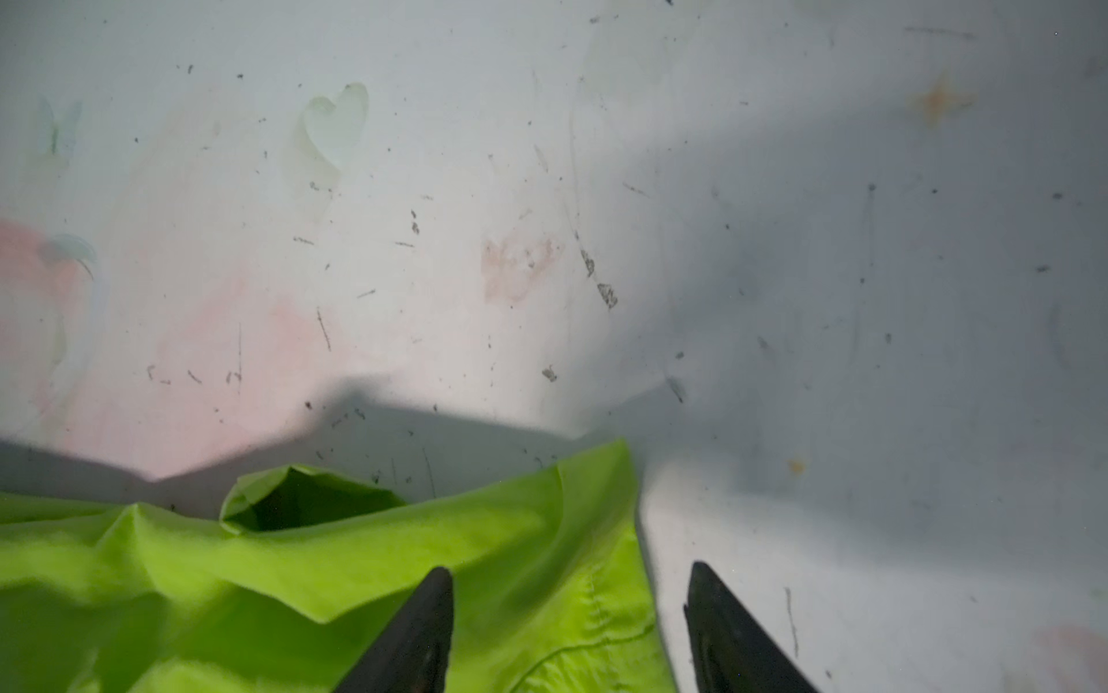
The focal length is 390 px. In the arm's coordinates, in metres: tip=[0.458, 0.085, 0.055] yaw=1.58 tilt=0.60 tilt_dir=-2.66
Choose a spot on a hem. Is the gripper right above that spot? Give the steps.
Hem: pixel (598, 601)
Spot straight below the gripper: (582, 543)
Offset right in the picture ≈ 0.003 m
Offset up in the picture ≈ -0.020 m
Picture right, in the arm's axes = (cos(yaw), sin(yaw)) = (cos(1.58), sin(1.58)) = (-0.009, 1.000)
Picture up, in the arm's axes = (-sin(yaw), cos(yaw)) = (-1.000, -0.009)
Move = offset right × picture right + offset up × picture up = 0.003 × (-0.009, 1.000) + (-0.020) × (-1.000, -0.009) = (0.020, 0.003) m
Target = tip + move = (0.458, 0.085) + (0.020, 0.003) = (0.478, 0.088) m
Distance to move = √(0.020² + 0.003²) = 0.02022 m
Lined up (within 0.02 m)? 0.02022 ≥ 0.02, so no
